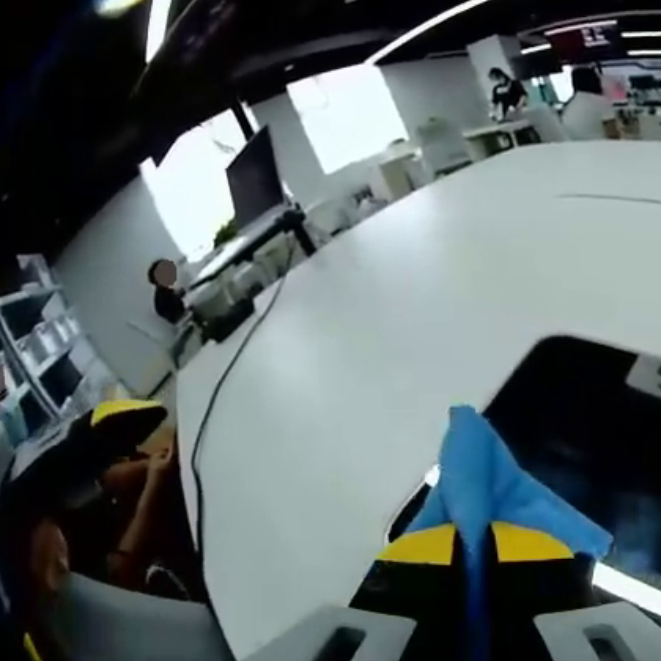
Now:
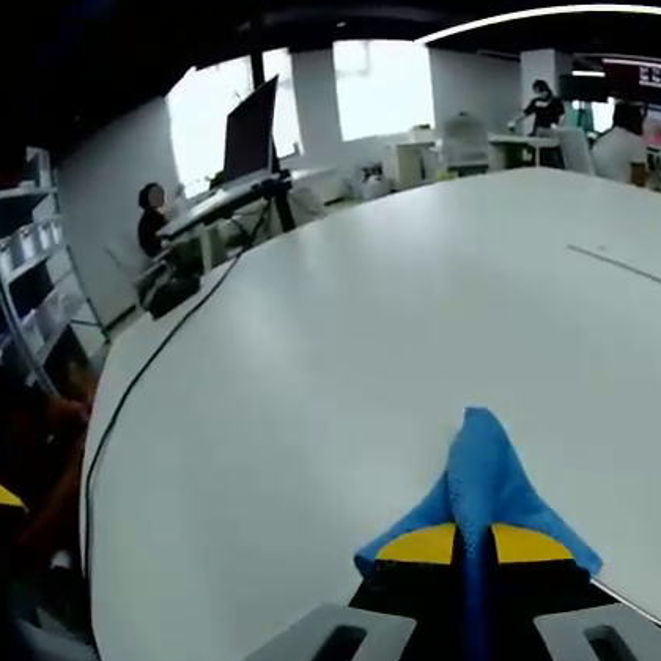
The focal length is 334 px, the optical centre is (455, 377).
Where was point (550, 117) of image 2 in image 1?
[514, 99]
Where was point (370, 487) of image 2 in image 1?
[467, 356]
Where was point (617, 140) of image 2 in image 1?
[583, 104]
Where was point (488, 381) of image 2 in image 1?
[529, 282]
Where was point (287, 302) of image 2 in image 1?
[349, 288]
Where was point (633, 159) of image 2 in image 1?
[603, 118]
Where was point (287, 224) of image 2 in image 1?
[308, 249]
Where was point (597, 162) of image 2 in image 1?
[570, 130]
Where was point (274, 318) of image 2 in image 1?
[343, 300]
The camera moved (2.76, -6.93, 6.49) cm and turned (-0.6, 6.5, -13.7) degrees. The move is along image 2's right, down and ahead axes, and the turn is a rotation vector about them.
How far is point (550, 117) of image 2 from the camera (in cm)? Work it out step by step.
Same point in image 1: (514, 99)
Lens distortion: too large to triangulate
Depth by eye ≈ 312.2 cm
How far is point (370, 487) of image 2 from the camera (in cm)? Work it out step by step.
Same point in image 1: (467, 356)
Lens distortion: too large to triangulate
Depth by eye ≈ 15.1 cm
